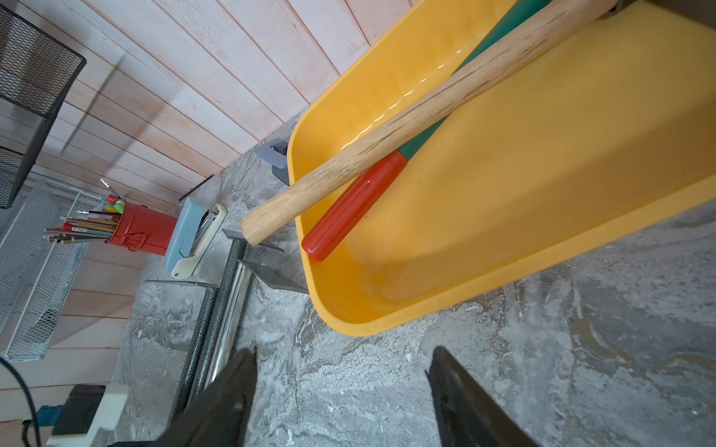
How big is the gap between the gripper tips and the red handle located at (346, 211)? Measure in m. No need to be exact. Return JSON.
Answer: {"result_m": 0.13}
